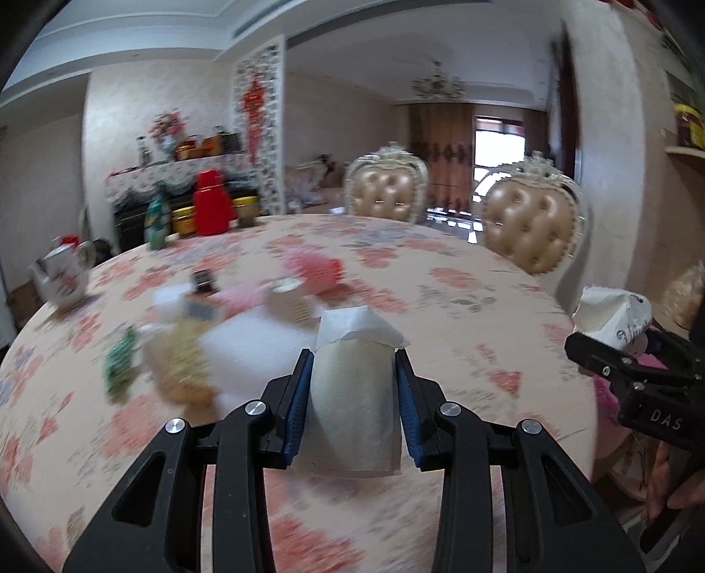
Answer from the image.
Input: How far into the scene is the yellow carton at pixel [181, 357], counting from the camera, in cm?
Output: 19.1cm.
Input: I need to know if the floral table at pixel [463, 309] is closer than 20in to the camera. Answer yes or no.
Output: Yes.
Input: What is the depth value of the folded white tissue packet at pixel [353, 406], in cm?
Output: 9.2cm.
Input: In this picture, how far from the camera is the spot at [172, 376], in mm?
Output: 177mm.
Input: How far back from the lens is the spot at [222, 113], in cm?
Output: 235.7cm.
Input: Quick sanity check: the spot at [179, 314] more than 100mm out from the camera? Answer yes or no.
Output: Yes.
